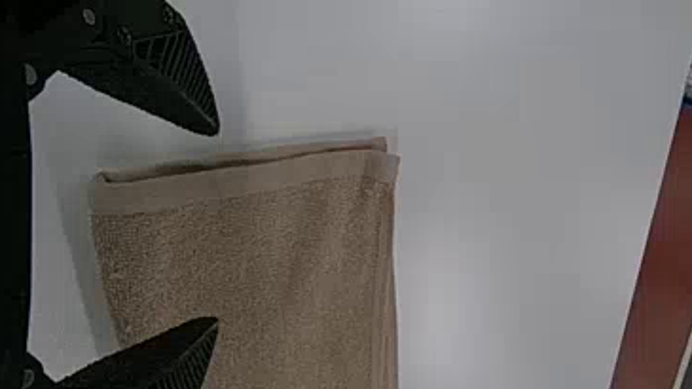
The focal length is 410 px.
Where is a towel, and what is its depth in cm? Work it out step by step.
Location: (277, 276)
Opposite edges: (105, 296), (393, 296)
Apparent span = 393 - 105 = 288 px
Real span ≈ 17.2 cm
Distance = focal length · real span / apparent span = 410 · 17.2 / 288 = 24.5 cm
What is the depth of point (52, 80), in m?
0.173
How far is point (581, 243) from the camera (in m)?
0.382
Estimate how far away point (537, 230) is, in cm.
34.9
